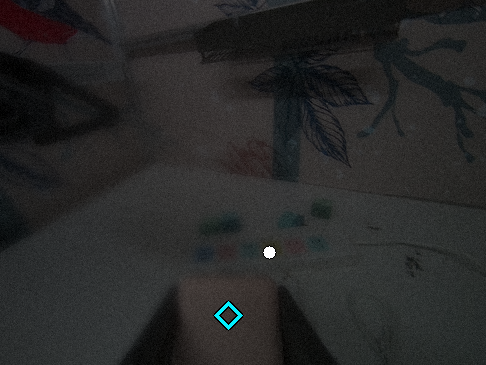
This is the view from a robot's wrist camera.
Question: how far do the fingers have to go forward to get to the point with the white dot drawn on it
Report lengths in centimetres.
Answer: 21.4 centimetres.

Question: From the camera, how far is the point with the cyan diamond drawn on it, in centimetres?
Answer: 7.6 centimetres.

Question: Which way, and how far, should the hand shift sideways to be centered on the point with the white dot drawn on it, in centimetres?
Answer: Right 7.7 centimetres.

